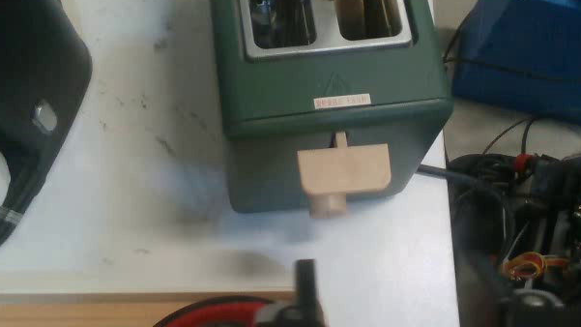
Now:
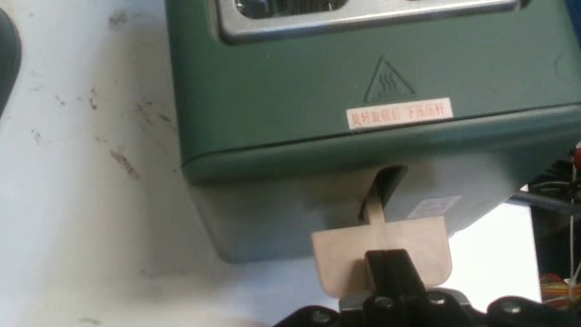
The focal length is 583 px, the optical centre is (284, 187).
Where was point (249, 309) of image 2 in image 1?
[252, 245]
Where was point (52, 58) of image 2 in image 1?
[113, 71]
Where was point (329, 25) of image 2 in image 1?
[305, 53]
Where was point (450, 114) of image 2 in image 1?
[369, 102]
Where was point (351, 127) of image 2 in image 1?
[316, 107]
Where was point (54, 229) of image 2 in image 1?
[116, 189]
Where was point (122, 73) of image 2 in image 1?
[163, 83]
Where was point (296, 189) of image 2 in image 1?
[286, 144]
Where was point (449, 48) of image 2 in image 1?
[371, 67]
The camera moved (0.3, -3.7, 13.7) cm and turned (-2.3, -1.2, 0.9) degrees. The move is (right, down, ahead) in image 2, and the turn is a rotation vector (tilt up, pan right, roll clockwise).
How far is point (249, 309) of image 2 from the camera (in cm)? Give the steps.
In image 1: (252, 245)
Lens distortion: small
With the camera's turn undone = (252, 245) rotated by (2.3, 1.2, -0.9) degrees = (265, 222)
Shift in y = 222 − 309 = -87 px
Pixels from centre = 222 − 187 = 35 px
Depth = (focal length × move down − pixels from centre × move ahead) / shift = (583 × (-3.7) − 35 × 13.7) / (-87) = (-2157.1 − 479.5) / (-87) = -2636.6 / (-87) = 30.3 cm
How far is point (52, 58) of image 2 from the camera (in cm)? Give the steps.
In image 1: (113, 71)
Lens distortion: small
With the camera's turn undone = (113, 71) rotated by (2.3, 1.2, -0.9) degrees = (123, 50)
Shift in x = 123 − 52 = 71 px
Pixels from centre = 123 − 284 = -161 px
Depth = (focal length × move right − pixels from centre × move ahead) / shift = (583 × 0.3 − (-161) × 13.7) / 71 = (174.9 − (-2205.7)) / 71 = 2380.6 / 71 = 33.5 cm
